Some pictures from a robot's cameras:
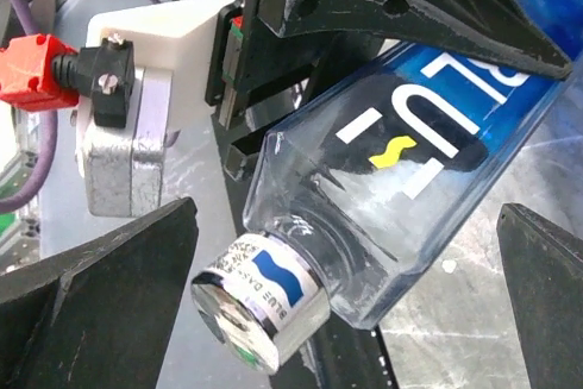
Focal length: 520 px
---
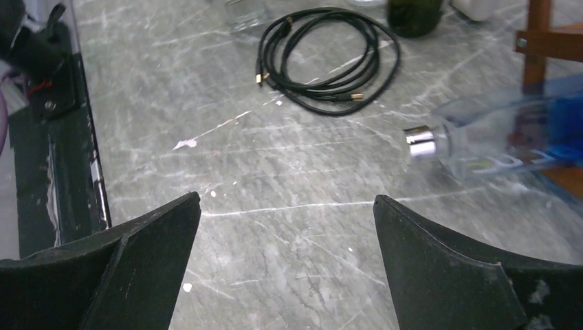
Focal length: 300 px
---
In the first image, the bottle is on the right.
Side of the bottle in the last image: right.
